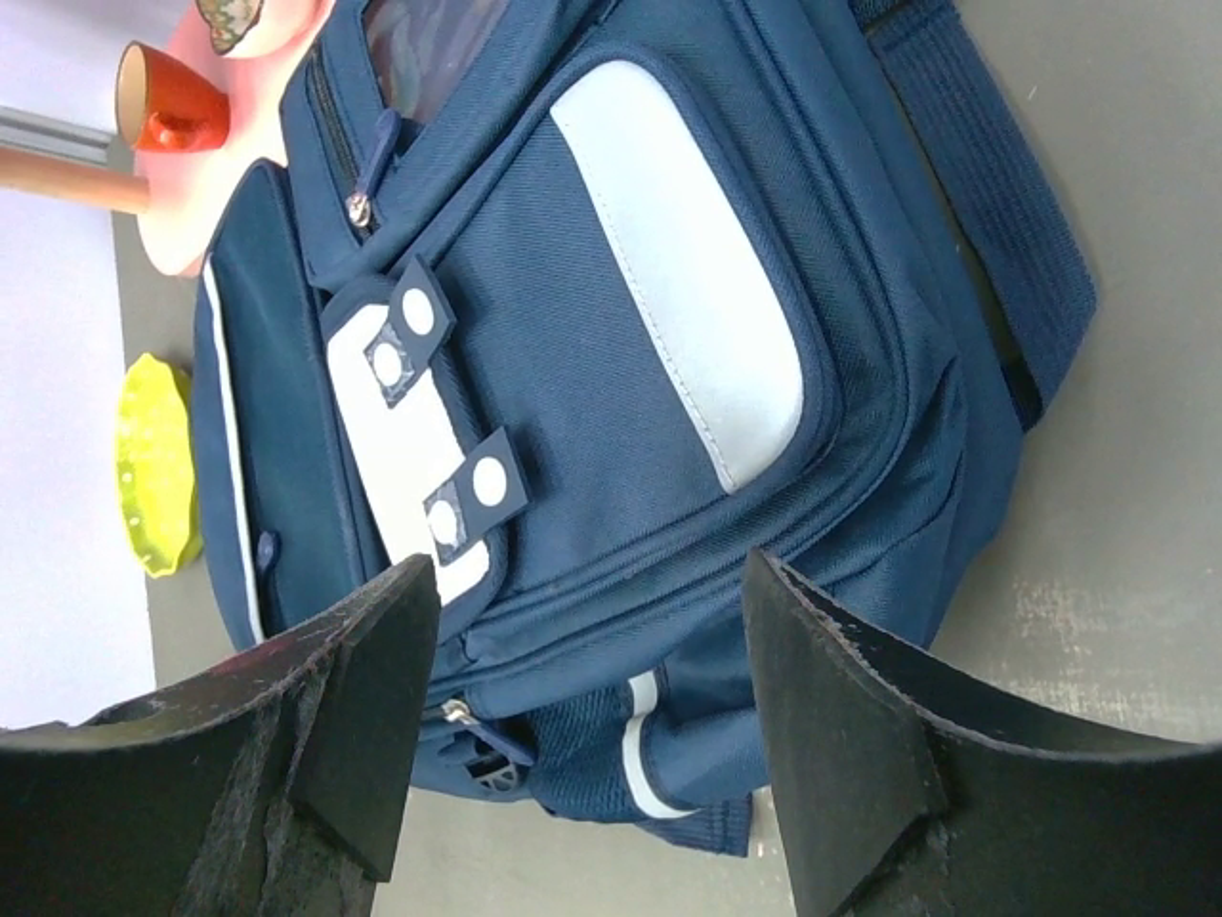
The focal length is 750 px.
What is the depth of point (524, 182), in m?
0.203
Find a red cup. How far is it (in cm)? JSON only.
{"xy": [167, 109], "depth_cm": 46.9}
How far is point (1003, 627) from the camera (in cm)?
22.8
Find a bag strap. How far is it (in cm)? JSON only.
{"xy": [1016, 228], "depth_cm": 21.8}
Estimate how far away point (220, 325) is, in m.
0.368
